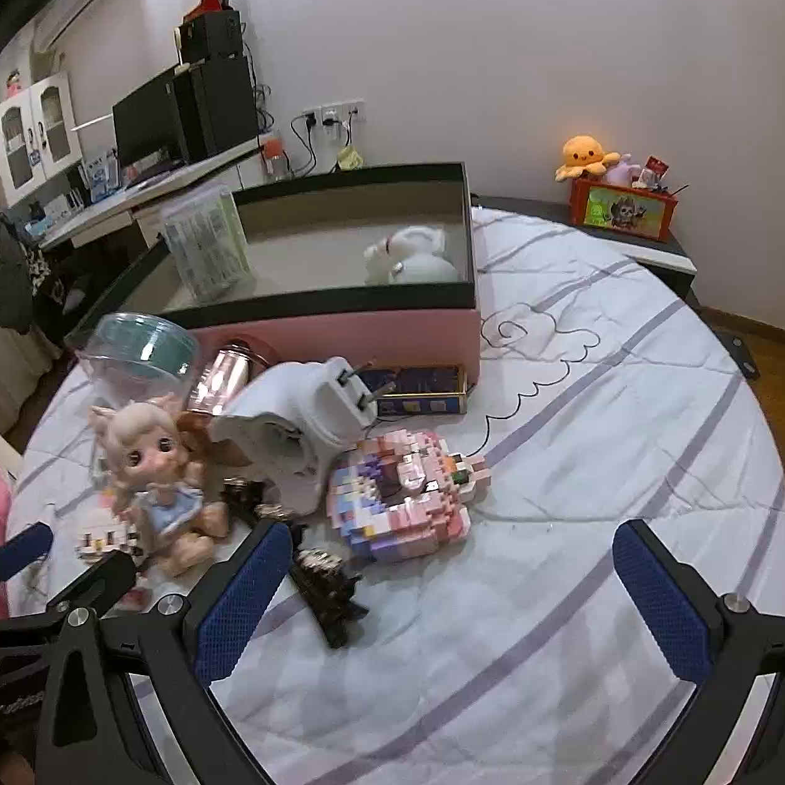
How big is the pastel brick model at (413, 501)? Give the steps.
Physical size: about 5.7 cm
Opposite edges: (335, 466), (469, 526)
Size in the image = sqrt((469 - 335)^2 + (526 - 466)^2) = 147 px
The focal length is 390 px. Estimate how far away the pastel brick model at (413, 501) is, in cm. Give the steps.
Depth = focal length * physical size / size in the image = 390 * 5.7 / 147 = 15.1 cm
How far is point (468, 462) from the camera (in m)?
0.15
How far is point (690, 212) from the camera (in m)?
1.07
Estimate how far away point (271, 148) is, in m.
1.03
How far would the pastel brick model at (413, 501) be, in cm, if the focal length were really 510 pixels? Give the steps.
Depth = focal length * physical size / size in the image = 510 * 5.7 / 147 = 19.8 cm
